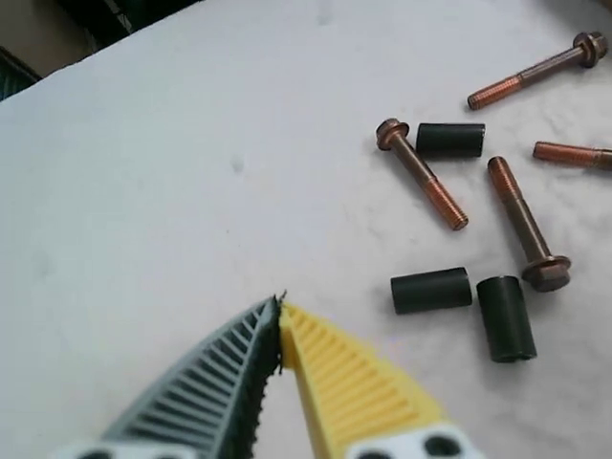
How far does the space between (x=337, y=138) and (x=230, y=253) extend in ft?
0.32

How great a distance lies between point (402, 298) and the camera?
7.70 inches

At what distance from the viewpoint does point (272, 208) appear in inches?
10.14

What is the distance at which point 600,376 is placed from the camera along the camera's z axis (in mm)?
173

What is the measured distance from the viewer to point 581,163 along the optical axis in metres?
0.21

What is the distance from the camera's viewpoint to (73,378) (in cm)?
24.1

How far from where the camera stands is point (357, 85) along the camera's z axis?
11.25 inches

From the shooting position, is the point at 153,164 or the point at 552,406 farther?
the point at 153,164

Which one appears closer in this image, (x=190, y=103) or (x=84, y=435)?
(x=84, y=435)

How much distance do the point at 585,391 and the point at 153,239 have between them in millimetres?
238

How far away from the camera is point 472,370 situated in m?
0.19

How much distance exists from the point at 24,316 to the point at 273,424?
0.590ft

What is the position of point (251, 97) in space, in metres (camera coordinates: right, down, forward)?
(-0.040, -0.096, 0.309)

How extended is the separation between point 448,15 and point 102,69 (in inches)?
11.29

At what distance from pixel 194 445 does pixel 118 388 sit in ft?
0.58

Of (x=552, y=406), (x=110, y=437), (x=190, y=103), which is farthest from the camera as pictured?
(x=190, y=103)

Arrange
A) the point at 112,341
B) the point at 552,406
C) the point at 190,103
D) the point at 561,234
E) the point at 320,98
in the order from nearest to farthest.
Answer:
the point at 552,406, the point at 561,234, the point at 112,341, the point at 320,98, the point at 190,103

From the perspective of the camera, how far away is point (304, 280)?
0.752ft

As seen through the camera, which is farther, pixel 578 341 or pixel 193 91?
pixel 193 91

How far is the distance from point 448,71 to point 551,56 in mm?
58

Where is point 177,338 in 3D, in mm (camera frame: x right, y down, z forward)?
(-70, 59, 234)

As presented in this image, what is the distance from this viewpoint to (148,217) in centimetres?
28.2

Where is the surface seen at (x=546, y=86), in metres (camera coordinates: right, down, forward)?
(0.135, -0.081, 0.244)
